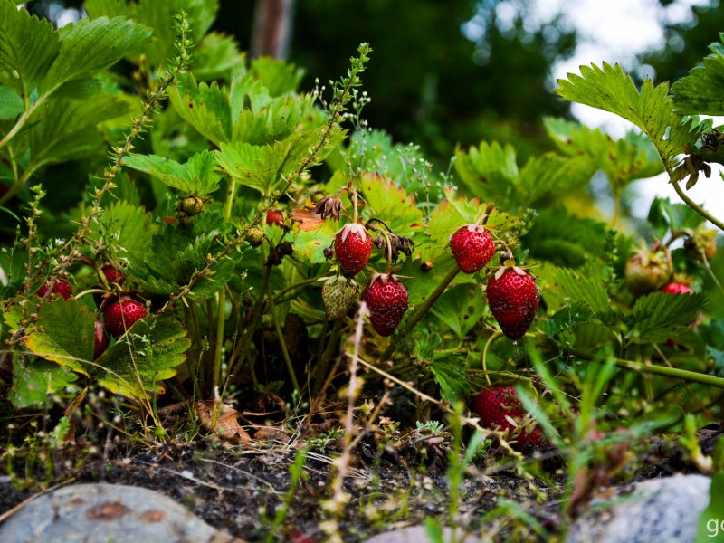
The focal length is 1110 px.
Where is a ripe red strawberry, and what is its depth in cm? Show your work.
Pixel: (503, 409)
Opposite edges: (480, 392), (541, 444)
Span in the image = √((541 - 480)² + (444 - 392)²) = 80 px
Real span ≈ 3.4 cm
Distance = focal length × real span / span in the image = 1110 × 3.4 / 80 = 47.2 cm
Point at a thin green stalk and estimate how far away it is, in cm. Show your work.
Pixel: (221, 304)
Opposite edges: (214, 396), (232, 177)
Span in the image = √((232 - 214)² + (396 - 177)²) = 220 px
Real span ≈ 9.1 cm
Distance = focal length × real span / span in the image = 1110 × 9.1 / 220 = 45.9 cm
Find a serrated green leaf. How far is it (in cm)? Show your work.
Pixel: (633, 106)
Opposite edges: (569, 73), (698, 138)
Span in the image = √((698 - 569)² + (138 - 73)²) = 144 px
Real span ≈ 5.8 cm
Distance = focal length × real span / span in the image = 1110 × 5.8 / 144 = 44.7 cm
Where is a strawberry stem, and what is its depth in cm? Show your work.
Pixel: (424, 307)
Opposite edges: (382, 358), (457, 263)
Span in the image = √((457 - 382)² + (358 - 263)²) = 121 px
Real span ≈ 5.0 cm
Distance = focal length × real span / span in the image = 1110 × 5.0 / 121 = 45.9 cm
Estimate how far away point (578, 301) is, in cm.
48.7
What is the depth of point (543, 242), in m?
0.612
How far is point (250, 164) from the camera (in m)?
0.436
